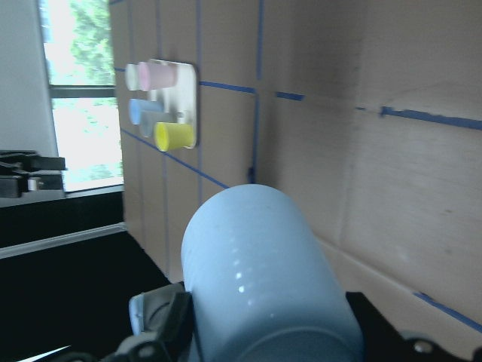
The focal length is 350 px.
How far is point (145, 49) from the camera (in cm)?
113.5
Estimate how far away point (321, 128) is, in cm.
58.9
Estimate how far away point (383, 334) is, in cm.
11.5
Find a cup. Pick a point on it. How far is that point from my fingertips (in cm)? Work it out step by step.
Where the fingertips would meet: at (268, 309), depth ≈ 16.0 cm
Cup: at (156, 75), depth ≈ 88.7 cm
Forward = object depth − fingertip depth = 88.7 − 16.0 = 72.7 cm
Right of the fingertips ≈ -23.8 cm
Down from the fingertips ≈ -32.2 cm
Distance = √(forward² + right² + down²) = √(72.7² + (-23.8)² + (-32.2)²) = 83.0 cm
